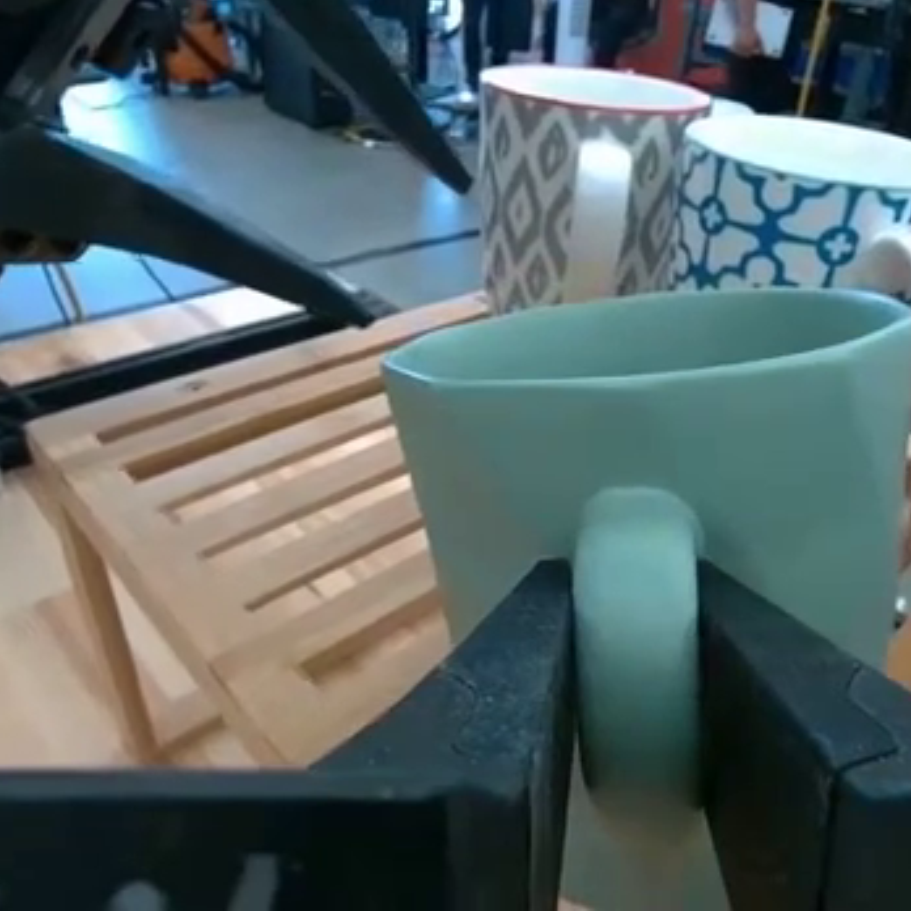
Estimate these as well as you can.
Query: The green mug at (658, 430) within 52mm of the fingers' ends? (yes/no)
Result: Yes
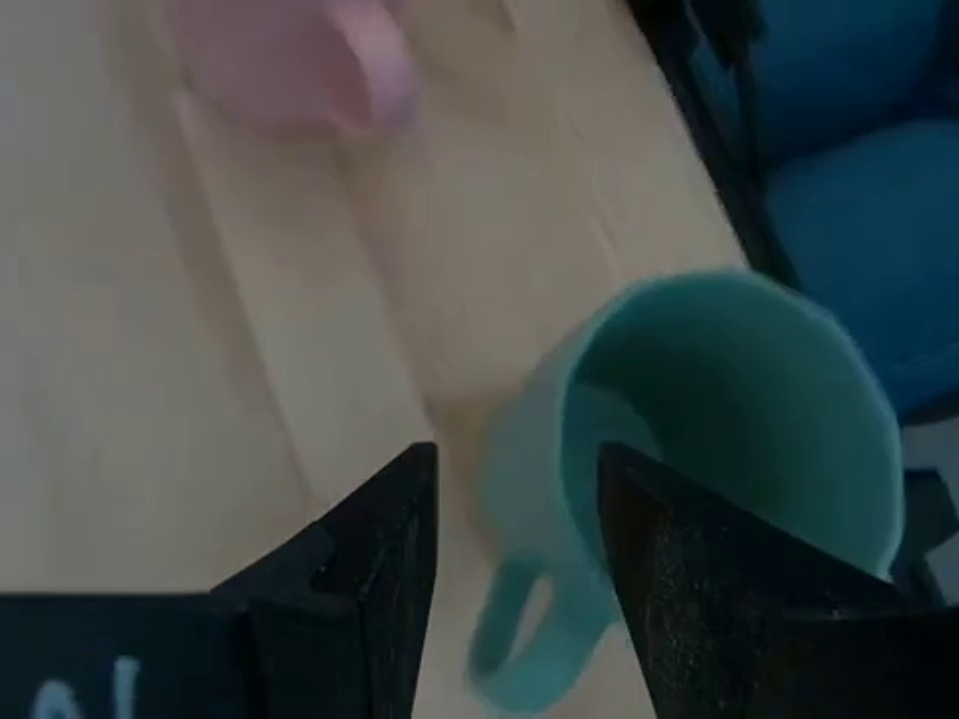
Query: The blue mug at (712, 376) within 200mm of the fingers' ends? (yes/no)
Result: Yes
